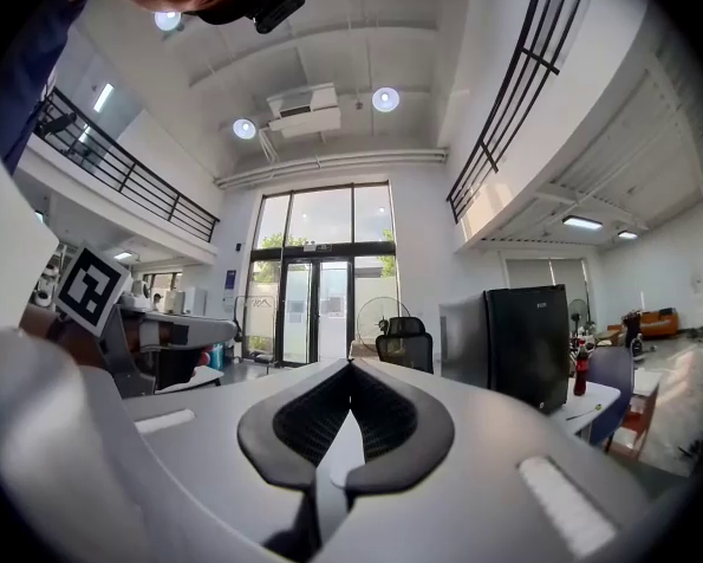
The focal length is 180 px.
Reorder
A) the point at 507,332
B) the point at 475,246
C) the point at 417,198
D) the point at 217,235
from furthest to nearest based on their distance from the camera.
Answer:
the point at 217,235 → the point at 417,198 → the point at 475,246 → the point at 507,332

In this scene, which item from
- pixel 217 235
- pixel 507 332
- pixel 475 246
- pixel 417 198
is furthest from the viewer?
pixel 217 235

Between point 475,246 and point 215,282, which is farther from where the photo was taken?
point 215,282

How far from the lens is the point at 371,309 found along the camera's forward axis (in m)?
3.468

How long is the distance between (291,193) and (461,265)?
14.604ft

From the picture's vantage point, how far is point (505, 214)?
1.783 m

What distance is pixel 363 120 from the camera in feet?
11.557

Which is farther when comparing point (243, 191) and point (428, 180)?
point (243, 191)

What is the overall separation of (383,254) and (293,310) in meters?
2.251

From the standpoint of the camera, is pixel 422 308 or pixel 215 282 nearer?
pixel 422 308

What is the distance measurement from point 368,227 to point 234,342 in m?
3.940

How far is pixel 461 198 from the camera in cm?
292.7

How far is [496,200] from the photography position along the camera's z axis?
68.60 inches

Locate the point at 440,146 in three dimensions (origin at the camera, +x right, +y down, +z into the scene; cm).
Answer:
(201.0, -302.8, 315.6)

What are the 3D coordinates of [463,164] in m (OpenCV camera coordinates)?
(2.139, -2.185, 2.663)

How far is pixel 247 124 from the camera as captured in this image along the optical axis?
2719mm

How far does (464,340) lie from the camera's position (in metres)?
0.565

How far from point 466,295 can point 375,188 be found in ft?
10.442

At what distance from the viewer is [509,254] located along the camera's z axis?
3021 millimetres

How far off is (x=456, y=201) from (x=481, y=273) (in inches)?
60.40

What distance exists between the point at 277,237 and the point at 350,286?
7.266 feet

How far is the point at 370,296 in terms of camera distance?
3.594 m

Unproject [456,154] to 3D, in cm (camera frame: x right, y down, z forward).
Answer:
(215.6, -256.7, 282.8)
